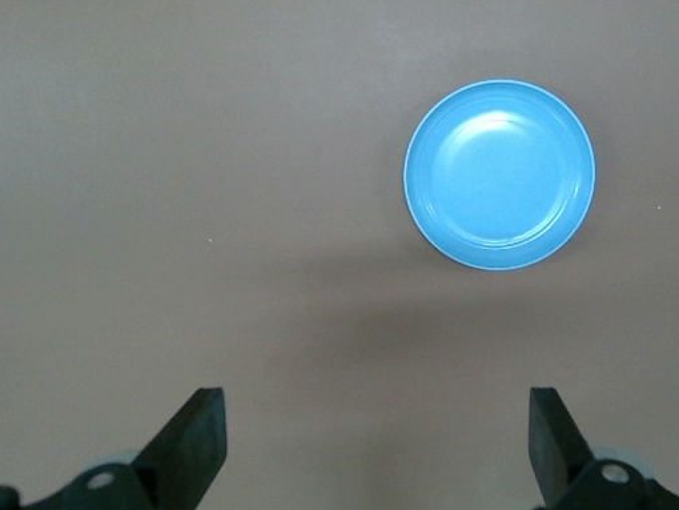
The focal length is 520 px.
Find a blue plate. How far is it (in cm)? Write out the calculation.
Location: (501, 172)
Opposite edges: (405, 175), (594, 175)
Apparent size = 594 - 405 = 189 px
True size ≈ 19.5 cm
Depth = focal length × true size / apparent size = 520 × 19.5 / 189 = 53.7 cm
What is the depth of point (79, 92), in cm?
55.4
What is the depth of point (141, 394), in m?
0.599
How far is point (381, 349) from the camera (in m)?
0.585
